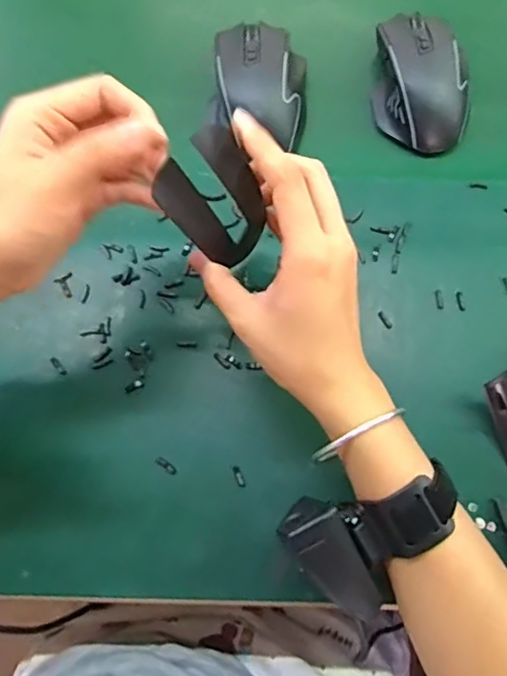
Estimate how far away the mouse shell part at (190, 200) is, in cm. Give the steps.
Edge pixels: (169, 157), (255, 246)
True size: about 6.6 cm
Apparent size = sqrt((255 - 169)^2 + (246 - 157)^2) = 124 px
Focal length: about 590 px
Distance = focal length * true size / apparent size = 590 * 6.6 / 124 = 31.4 cm
